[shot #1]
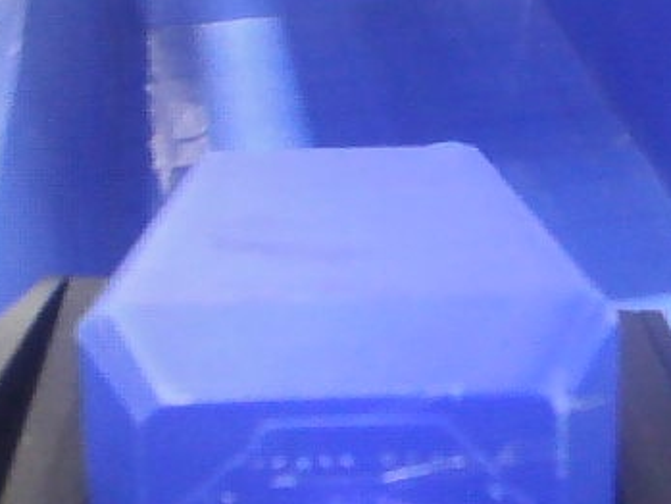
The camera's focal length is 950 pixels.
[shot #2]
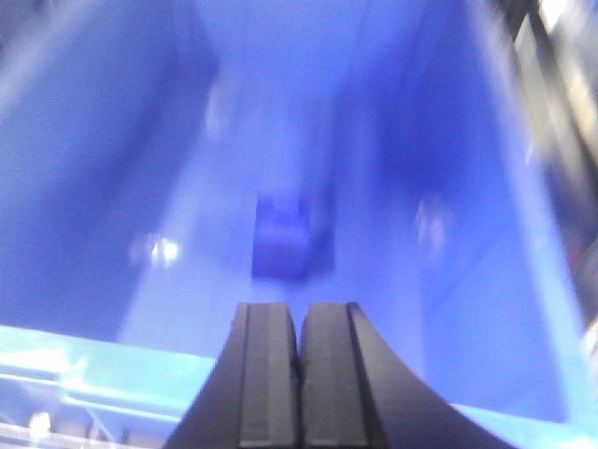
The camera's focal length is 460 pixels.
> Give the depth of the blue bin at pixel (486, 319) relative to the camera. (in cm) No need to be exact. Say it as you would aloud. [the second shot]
Thirty-one centimetres.
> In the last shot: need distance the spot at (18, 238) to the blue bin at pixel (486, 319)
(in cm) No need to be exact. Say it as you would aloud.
Thirty-two centimetres.
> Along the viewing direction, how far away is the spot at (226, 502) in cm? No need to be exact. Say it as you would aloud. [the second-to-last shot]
Seven centimetres.
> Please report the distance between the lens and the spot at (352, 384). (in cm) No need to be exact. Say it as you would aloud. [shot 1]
Seven centimetres.
